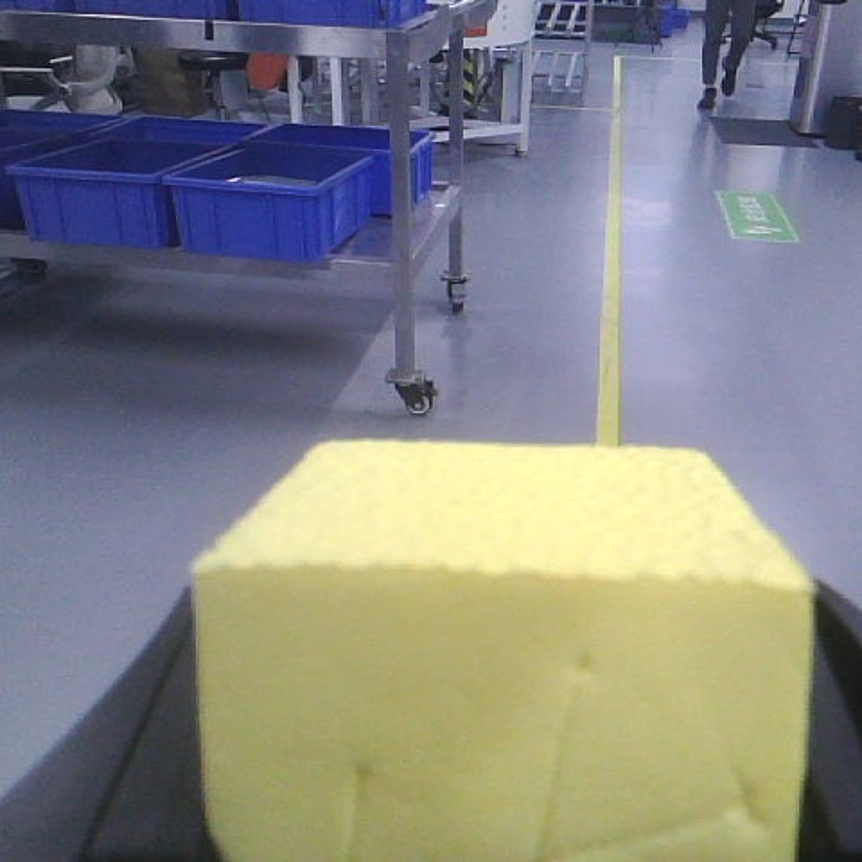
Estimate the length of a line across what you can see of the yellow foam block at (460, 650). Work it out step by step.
True size ≈ 5.1 cm
Opposite edges: (196, 650), (812, 650)
Size in pixels = 812 - 196 = 616 px
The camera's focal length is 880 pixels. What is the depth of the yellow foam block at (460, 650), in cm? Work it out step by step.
Depth = focal length · true size / size in pixels = 880 · 5.1 / 616 = 7.3 cm
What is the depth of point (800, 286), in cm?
302.5
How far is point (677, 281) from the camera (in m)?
3.044
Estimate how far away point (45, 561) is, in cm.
161.3
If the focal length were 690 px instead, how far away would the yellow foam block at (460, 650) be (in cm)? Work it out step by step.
Depth = focal length · true size / size in pixels = 690 · 5.1 / 616 = 5.7 cm
